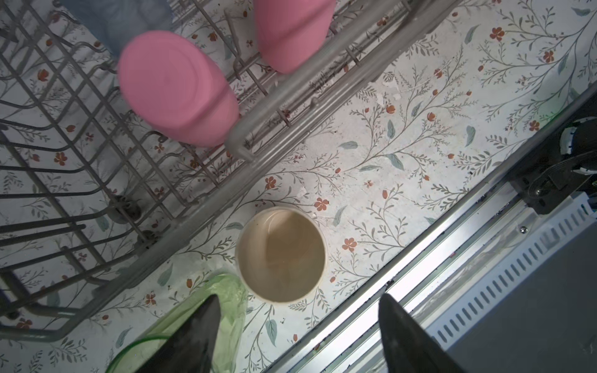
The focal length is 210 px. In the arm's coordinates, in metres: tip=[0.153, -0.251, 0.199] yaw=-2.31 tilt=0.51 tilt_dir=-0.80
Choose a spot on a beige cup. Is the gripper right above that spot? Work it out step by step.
Beige cup: pixel (278, 244)
Where the gripper would land: (294, 233)
Error right in the picture ~ -0.020 m
Error up in the picture ~ -0.013 m
Picture right, in the arm's axes = (cos(yaw), sin(yaw)) = (cos(-2.31), sin(-2.31)) = (-0.674, -0.739)
Picture up, in the arm's axes = (-sin(yaw), cos(yaw)) = (0.739, -0.674)
Move = error right * picture right + error up * picture up = -0.020 * (-0.674, -0.739) + (-0.013) * (0.739, -0.674) = (0.004, 0.024) m
Goal = tip + move = (0.153, -0.251) + (0.004, 0.024) = (0.157, -0.227) m
Length of the move = sqrt(0.004**2 + 0.024**2) = 0.024 m
Lined up (within 0.02 m)? 0.024 >= 0.02, so no
